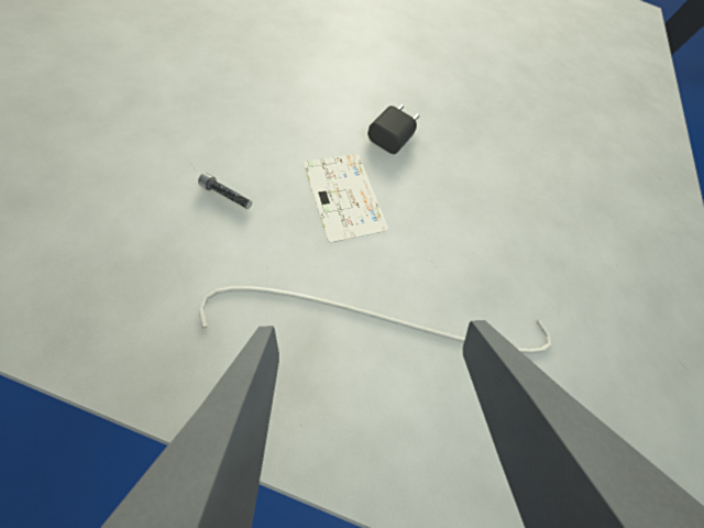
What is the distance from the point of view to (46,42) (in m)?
0.287

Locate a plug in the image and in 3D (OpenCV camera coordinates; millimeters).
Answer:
(392,129), at (37, -125, 276)

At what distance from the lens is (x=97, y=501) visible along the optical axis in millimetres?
688

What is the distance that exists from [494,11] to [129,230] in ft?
1.831

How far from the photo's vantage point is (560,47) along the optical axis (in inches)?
16.83

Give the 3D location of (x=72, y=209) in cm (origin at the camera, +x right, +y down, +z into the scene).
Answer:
(-20.9, -4.1, 22.3)

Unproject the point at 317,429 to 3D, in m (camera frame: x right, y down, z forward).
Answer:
(-0.022, 0.104, 0.188)

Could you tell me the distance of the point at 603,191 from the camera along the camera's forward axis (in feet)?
1.042

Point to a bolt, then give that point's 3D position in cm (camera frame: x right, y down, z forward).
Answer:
(222, 190), at (-10.3, -5.8, 23.8)

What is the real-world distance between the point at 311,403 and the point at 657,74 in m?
0.648

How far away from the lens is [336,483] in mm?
178

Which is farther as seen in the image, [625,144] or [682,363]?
[625,144]

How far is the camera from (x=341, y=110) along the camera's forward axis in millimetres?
309

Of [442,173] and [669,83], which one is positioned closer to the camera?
[442,173]

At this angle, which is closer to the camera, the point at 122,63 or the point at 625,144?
the point at 122,63

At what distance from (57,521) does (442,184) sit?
105.5 cm

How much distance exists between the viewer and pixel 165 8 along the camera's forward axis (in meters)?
0.333

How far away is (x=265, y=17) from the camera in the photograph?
0.354 meters

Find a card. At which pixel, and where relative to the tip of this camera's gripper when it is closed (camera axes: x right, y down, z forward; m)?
(344,197), offset (-0.014, -0.086, 0.152)

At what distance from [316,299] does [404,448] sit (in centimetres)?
11.3
